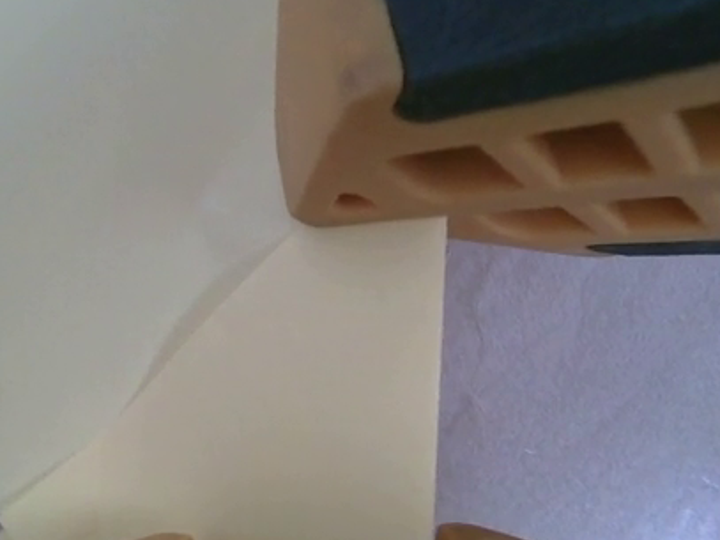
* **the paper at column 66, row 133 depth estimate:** 139mm
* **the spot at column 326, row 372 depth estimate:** 107mm
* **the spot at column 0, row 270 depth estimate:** 131mm
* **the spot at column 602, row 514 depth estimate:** 134mm
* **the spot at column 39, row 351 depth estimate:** 126mm
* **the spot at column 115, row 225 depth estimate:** 133mm
